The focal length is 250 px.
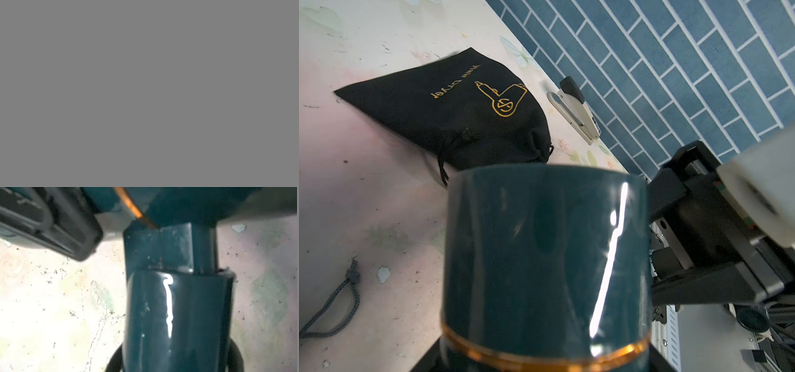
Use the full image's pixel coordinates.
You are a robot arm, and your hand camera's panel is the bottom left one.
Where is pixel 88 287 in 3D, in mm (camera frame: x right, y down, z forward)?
(-56, 7, 248)

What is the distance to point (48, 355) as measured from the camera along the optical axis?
9.52 inches

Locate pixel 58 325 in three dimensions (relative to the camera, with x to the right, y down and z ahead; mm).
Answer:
(-84, 39, 246)

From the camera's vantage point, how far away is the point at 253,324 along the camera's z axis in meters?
0.21

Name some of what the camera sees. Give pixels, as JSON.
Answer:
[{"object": "jointed handle", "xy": [175, 334]}]

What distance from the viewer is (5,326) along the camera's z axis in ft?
0.84

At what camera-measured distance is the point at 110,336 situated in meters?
0.23

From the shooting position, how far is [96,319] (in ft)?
0.79

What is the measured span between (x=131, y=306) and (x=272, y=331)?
0.18 metres

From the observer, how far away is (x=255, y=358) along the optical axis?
0.21m

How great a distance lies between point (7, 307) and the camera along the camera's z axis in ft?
0.85

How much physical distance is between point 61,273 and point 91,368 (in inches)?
3.54

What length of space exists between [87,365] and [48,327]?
50mm

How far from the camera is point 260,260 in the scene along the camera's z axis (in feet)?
0.73
